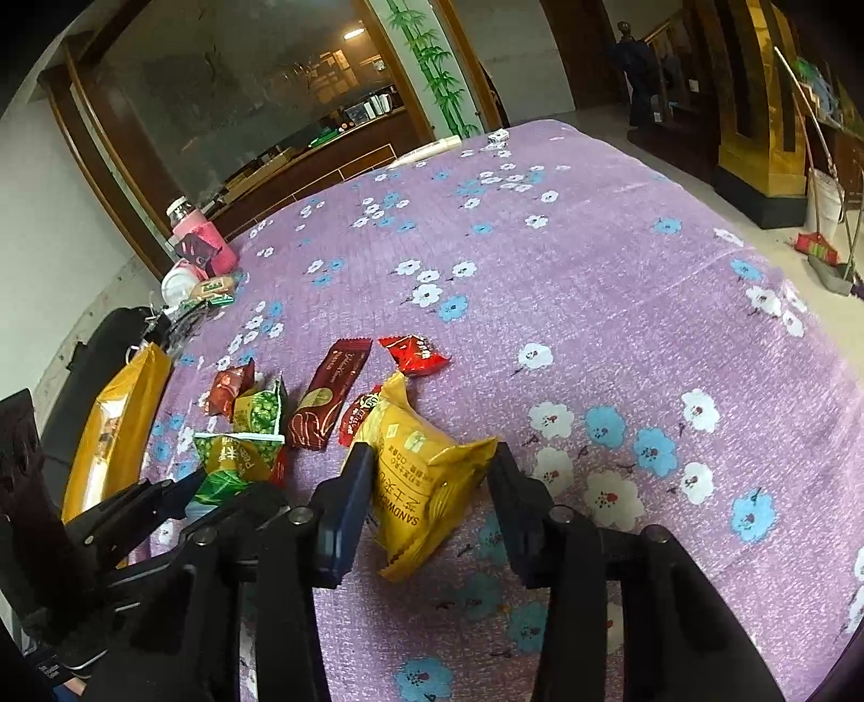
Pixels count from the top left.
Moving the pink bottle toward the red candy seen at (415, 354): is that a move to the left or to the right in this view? right
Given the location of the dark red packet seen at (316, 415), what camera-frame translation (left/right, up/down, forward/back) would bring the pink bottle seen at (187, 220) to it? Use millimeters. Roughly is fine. right 381 millimetres, down 294 millimetres, back 263 millimetres
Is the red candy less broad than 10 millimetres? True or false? false
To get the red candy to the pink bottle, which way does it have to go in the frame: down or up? up
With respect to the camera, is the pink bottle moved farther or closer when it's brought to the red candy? closer
